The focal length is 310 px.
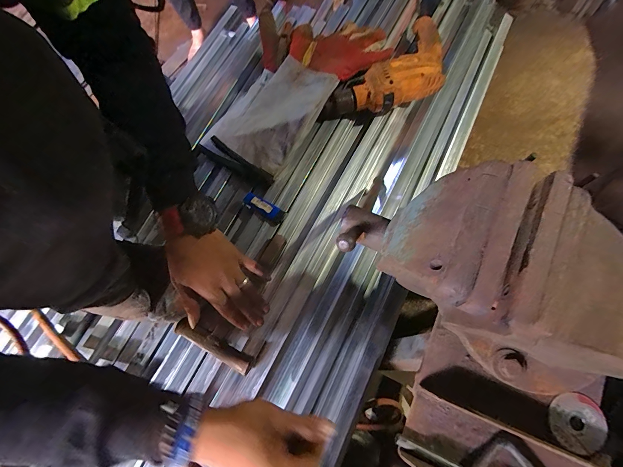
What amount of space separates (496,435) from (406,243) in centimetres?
26.8

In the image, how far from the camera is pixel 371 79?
0.565 meters

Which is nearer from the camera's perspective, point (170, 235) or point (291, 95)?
point (170, 235)

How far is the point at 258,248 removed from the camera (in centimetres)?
52.2

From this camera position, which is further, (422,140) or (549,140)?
(549,140)

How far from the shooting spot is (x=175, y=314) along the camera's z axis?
0.463 meters

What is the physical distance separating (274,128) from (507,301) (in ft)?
1.611

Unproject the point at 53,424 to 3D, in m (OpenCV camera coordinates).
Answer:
(-0.221, 0.164, 0.268)

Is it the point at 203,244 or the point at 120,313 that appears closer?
the point at 203,244

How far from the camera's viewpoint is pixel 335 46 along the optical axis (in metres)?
0.635

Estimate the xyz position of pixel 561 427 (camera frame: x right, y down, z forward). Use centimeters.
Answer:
(29.4, 22.9, 36.8)

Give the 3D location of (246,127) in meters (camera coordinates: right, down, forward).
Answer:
(-0.131, -0.215, 0.634)

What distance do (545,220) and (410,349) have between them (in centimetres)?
31.0

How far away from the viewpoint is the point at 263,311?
1.510 feet

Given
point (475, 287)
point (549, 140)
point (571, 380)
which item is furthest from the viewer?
point (549, 140)

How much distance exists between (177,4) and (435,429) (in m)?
1.750

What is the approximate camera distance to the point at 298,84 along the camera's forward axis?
61.6 cm

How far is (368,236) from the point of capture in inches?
13.91

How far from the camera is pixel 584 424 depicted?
36.4 centimetres

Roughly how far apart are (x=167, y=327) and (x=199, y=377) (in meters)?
0.095

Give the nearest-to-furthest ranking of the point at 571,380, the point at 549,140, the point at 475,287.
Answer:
the point at 475,287 < the point at 571,380 < the point at 549,140

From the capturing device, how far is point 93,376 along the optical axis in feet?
1.045

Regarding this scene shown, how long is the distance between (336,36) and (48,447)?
75.5 cm
